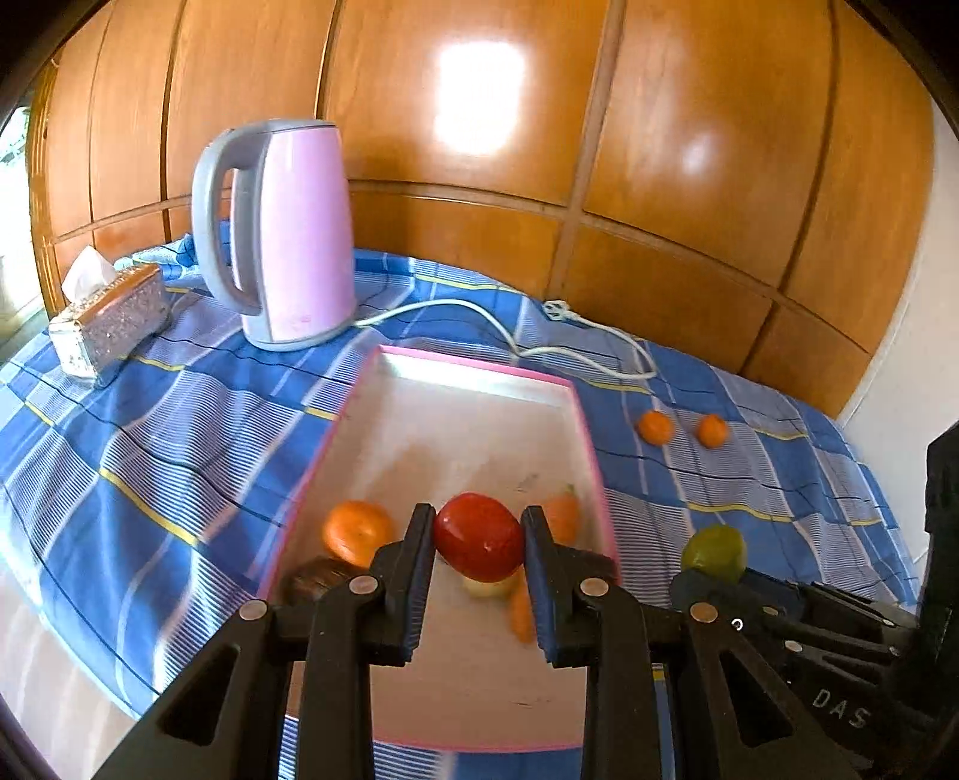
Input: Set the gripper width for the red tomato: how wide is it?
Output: 3.0 centimetres.
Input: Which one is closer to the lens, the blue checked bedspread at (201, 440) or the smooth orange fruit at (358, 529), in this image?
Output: The smooth orange fruit.
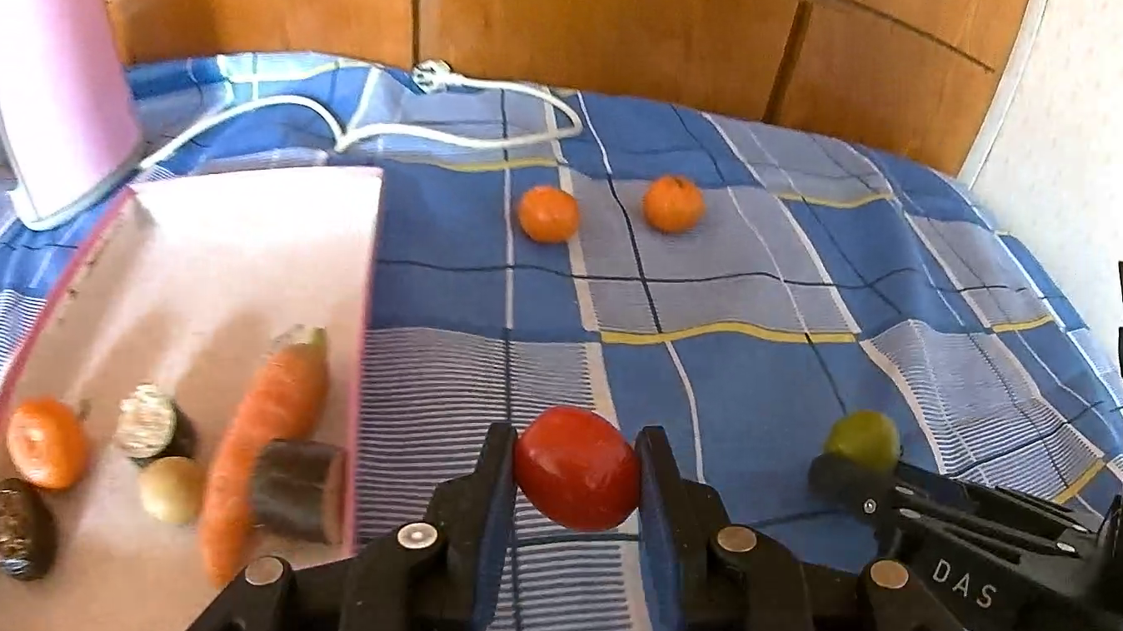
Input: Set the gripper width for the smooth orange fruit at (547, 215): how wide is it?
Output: 3.6 centimetres.
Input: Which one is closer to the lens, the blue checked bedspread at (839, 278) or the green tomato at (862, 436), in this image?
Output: The green tomato.
